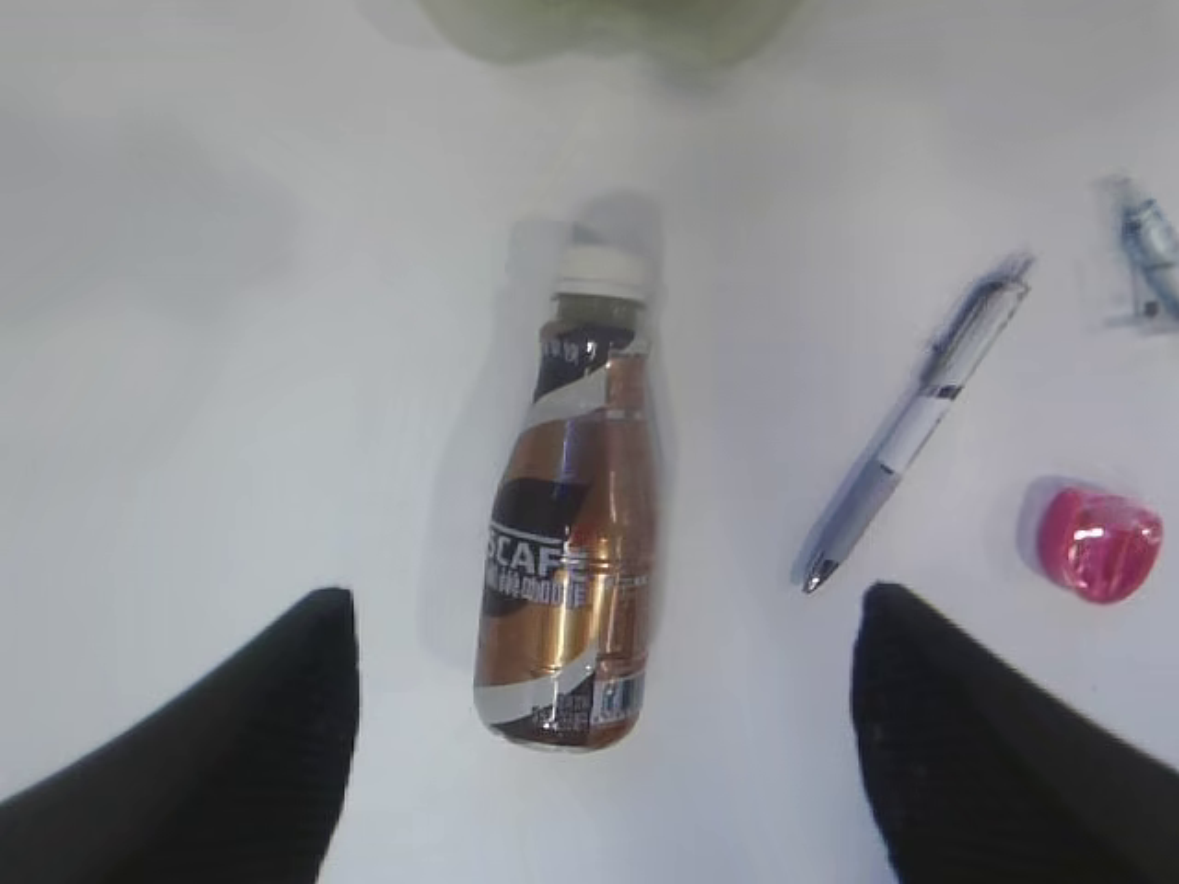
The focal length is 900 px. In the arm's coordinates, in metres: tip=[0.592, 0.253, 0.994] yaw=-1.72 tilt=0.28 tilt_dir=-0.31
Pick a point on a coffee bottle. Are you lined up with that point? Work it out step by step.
Coffee bottle: pixel (573, 555)
Spot straight below the gripper: (576, 462)
Offset right in the picture ≈ -0.001 m
Offset up in the picture ≈ -0.028 m
Picture right, in the arm's axes = (cos(yaw), sin(yaw)) = (cos(-1.72), sin(-1.72)) = (-0.149, -0.989)
Picture up, in the arm's axes = (-sin(yaw), cos(yaw)) = (0.989, -0.149)
Move = offset right · picture right + offset up · picture up = -0.001 · (-0.149, -0.989) + (-0.028) · (0.989, -0.149) = (-0.028, 0.005) m
Goal = tip + move = (0.592, 0.253) + (-0.028, 0.005) = (0.564, 0.258) m
Distance to move = √((-0.028)² + 0.005²) = 0.028 m
Lined up (within 0.02 m)? 0.028 ≥ 0.02, so no
